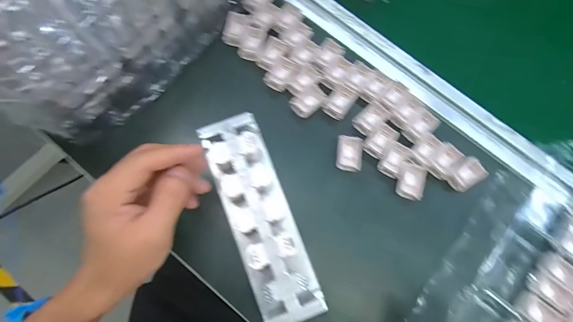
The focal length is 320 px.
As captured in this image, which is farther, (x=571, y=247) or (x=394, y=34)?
(x=394, y=34)

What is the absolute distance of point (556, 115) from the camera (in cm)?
85.4

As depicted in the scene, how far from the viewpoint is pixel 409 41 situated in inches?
43.21

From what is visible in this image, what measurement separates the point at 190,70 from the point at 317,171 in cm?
18.3

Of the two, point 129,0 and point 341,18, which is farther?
point 341,18

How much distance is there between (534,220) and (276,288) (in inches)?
11.07

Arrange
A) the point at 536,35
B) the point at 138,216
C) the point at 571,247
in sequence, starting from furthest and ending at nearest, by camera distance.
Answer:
the point at 536,35, the point at 571,247, the point at 138,216

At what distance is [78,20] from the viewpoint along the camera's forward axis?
8.87 inches

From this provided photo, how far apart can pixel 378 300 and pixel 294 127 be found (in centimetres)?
20.4

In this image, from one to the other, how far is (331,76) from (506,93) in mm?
862

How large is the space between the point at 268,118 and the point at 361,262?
18.9cm

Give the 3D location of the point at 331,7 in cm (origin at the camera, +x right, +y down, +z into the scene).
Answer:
(5.5, -18.8, 39.1)

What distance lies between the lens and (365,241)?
0.350 m

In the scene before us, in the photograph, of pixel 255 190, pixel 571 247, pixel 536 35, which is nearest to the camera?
pixel 255 190

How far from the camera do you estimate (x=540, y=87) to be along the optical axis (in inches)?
35.13

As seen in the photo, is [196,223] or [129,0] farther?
[196,223]

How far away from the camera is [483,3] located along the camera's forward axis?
3.182 feet

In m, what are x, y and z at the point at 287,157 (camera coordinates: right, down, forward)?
(0.001, -0.004, 0.362)

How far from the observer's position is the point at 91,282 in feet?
0.798

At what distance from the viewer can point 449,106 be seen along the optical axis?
1.191 ft

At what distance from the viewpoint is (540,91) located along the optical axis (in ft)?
2.925

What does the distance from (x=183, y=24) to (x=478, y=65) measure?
99.2 cm

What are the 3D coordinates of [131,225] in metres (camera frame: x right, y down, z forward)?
(-0.114, 0.047, 0.234)
